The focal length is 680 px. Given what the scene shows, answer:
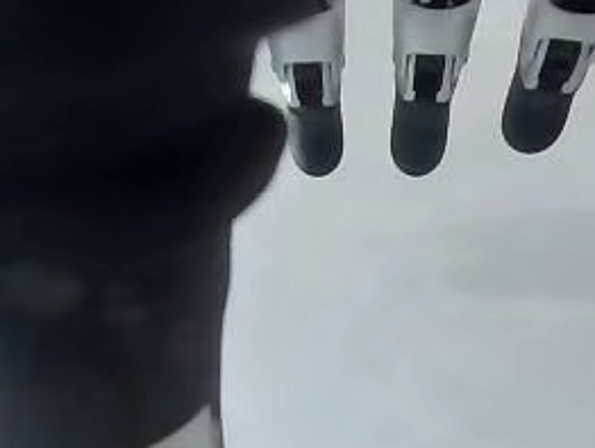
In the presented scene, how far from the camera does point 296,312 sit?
0.21 m

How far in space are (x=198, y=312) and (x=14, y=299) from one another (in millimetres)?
21

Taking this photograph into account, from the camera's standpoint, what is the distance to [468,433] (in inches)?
7.21

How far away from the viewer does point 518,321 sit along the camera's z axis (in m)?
0.20

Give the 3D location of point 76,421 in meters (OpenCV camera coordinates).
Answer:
(-0.021, 0.019, 0.064)

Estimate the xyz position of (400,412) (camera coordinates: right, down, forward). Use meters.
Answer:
(0.030, 0.054, 0.190)

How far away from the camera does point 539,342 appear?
194 millimetres

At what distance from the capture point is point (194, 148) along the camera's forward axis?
0.06 metres

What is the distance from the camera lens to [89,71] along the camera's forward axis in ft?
0.16

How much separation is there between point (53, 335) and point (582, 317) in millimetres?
175

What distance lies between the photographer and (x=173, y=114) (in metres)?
0.06

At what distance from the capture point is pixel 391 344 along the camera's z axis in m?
0.20

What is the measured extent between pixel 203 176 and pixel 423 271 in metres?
0.16

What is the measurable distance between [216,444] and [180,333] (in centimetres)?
2.4

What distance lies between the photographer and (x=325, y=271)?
8.68 inches

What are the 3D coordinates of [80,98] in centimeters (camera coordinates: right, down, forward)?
(-1.5, -0.8, 5.0)

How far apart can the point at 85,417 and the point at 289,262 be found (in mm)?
161

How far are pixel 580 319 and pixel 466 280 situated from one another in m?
0.04
